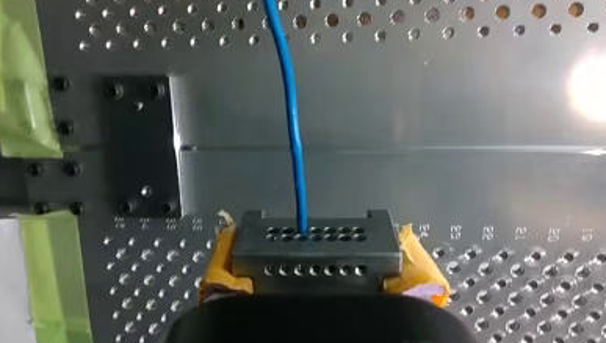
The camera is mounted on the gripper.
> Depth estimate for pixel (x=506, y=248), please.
307 millimetres
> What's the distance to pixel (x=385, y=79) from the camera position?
296 millimetres
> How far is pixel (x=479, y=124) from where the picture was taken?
292 millimetres
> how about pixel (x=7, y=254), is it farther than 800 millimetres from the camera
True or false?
false
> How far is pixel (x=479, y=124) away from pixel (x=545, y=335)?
151 millimetres
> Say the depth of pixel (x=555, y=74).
279 millimetres
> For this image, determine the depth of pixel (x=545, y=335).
315 millimetres
